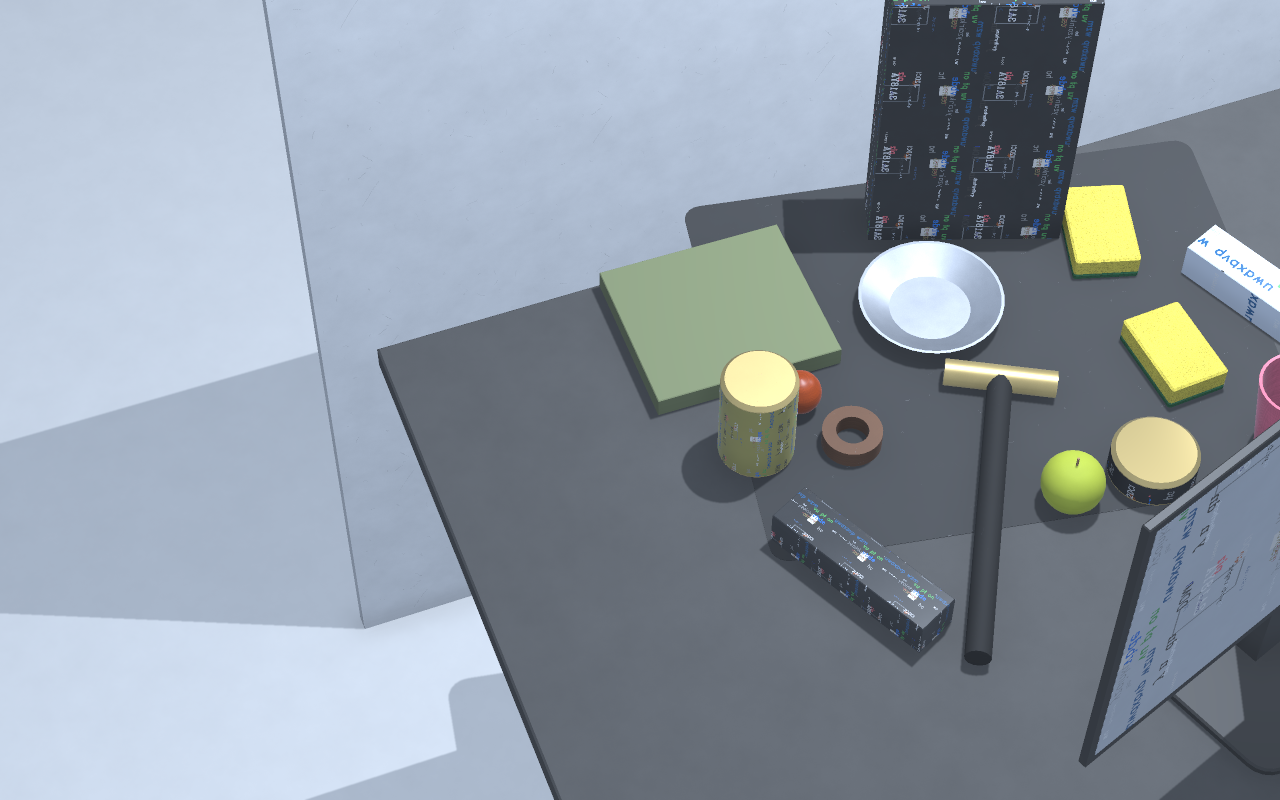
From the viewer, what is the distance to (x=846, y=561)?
7.769 feet

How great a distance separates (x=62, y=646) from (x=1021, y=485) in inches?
59.47

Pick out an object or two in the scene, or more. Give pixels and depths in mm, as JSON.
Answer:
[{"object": "plate", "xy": [931, 297], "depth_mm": 2605}, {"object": "can", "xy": [758, 413], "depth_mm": 2389}]

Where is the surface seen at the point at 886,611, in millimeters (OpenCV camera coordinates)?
(224, 192, 2352)

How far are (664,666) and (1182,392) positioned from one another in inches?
23.04

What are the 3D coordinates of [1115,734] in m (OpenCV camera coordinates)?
(0.394, 0.277, 2.145)

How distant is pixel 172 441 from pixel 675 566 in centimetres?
141.6

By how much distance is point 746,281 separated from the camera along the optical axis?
2593 millimetres

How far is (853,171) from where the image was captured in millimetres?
3086

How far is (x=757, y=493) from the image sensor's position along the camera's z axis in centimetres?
246.3

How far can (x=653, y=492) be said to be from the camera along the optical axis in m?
2.464

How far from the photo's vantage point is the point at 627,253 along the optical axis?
304.9cm

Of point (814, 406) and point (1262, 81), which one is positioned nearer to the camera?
point (814, 406)

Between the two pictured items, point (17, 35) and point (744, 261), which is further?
point (17, 35)

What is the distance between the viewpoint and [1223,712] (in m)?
2.306

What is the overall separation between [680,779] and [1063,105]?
75.6 cm

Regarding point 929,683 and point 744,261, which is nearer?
point 929,683

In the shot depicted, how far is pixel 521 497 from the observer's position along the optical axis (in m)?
2.461
